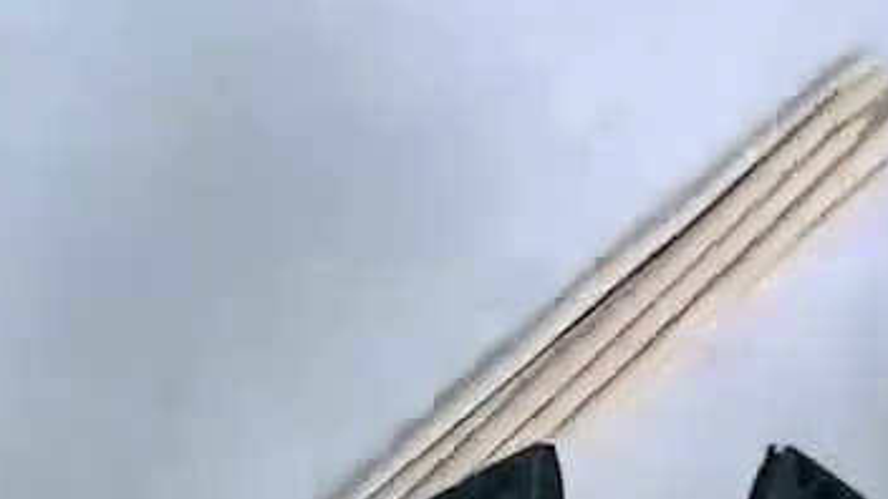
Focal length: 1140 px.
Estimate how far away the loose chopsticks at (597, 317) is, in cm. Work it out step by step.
Actual size ≈ 2.4 cm
Endpoints: (571, 286), (637, 366)
Size in the image = √((637 − 571)² + (366 − 286)²) = 104 px
Distance from the camera = focal length × actual size / size in the image = 1140 × 2.4 / 104 = 26.3 cm
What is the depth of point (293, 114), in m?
0.277
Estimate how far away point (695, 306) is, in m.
0.269
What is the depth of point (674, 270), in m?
0.271
